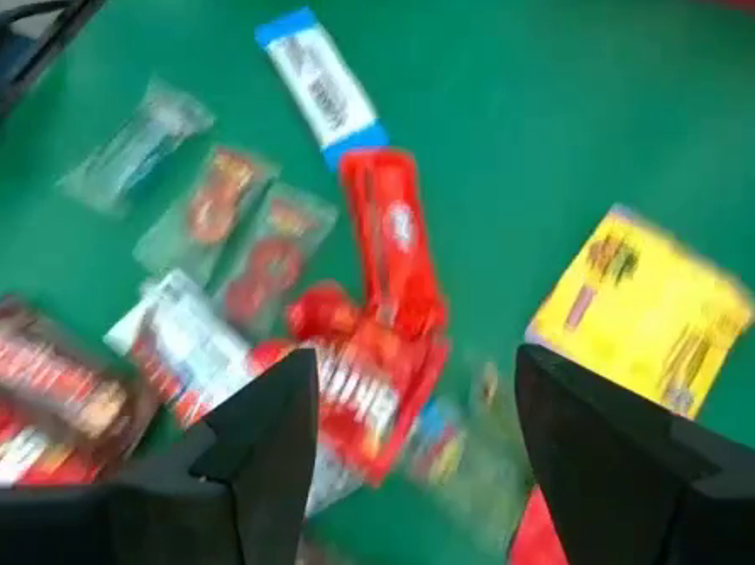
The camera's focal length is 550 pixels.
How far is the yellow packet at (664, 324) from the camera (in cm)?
23.4
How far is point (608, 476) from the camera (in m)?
0.073
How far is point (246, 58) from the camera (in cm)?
30.1
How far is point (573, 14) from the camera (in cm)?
30.5
